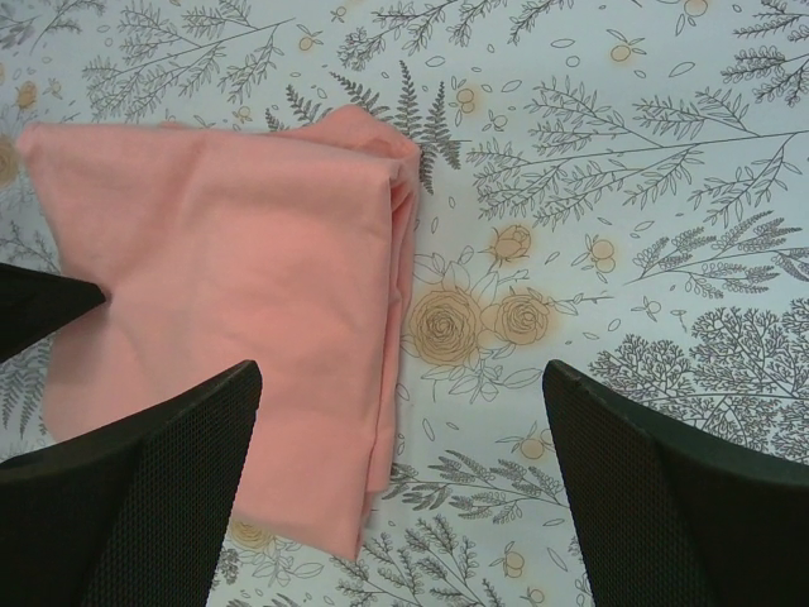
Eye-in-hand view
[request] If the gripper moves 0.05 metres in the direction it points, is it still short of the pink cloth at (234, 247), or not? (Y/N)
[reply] Y
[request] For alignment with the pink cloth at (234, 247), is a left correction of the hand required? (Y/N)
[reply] Y
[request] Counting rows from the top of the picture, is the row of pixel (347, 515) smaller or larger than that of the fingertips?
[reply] larger
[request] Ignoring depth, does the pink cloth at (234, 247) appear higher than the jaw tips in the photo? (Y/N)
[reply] Y
